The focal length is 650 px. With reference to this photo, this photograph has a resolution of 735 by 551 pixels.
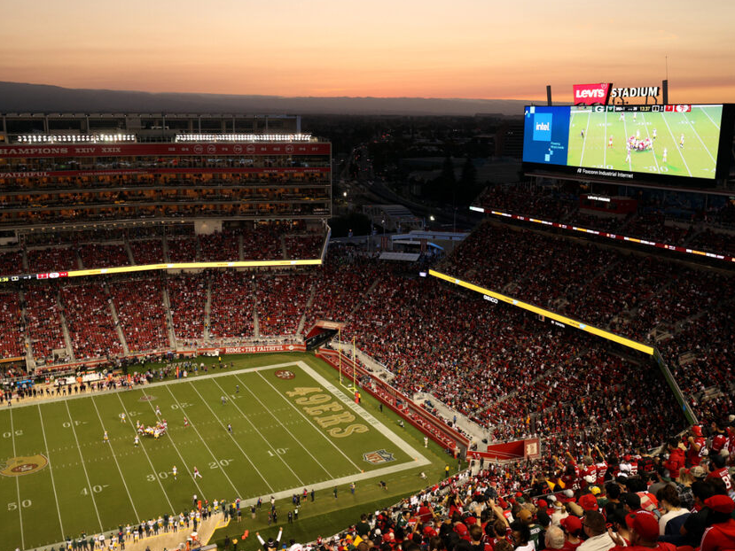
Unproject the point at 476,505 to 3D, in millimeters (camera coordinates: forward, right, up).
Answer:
(11858, 1988, -4199)

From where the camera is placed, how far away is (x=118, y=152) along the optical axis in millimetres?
50005

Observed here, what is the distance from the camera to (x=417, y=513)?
839 inches

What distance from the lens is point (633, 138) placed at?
1418 inches

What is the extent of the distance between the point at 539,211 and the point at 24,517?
34.3 metres

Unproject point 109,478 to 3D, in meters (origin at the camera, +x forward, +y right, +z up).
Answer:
(29.05, -11.65, -9.19)

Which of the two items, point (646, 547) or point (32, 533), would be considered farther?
point (32, 533)

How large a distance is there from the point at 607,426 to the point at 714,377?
483 cm

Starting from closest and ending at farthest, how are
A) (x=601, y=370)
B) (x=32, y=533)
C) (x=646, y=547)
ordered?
(x=646, y=547) → (x=32, y=533) → (x=601, y=370)

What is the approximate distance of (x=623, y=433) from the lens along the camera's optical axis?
28.3m

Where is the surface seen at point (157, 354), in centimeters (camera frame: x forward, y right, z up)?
(4381, -1430, -540)

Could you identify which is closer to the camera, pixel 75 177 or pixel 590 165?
pixel 590 165

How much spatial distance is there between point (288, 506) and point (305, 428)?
7532 millimetres

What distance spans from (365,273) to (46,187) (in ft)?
82.9

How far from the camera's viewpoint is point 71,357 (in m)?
41.9

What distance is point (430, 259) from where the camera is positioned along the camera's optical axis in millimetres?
55073

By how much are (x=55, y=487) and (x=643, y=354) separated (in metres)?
28.5

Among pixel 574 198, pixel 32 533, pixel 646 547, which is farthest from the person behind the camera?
pixel 574 198

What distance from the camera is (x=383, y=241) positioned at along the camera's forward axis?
5835 cm

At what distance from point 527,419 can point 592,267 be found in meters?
12.1

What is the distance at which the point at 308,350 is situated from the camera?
153 feet

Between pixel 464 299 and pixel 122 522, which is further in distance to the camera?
pixel 464 299

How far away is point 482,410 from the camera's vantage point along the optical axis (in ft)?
110
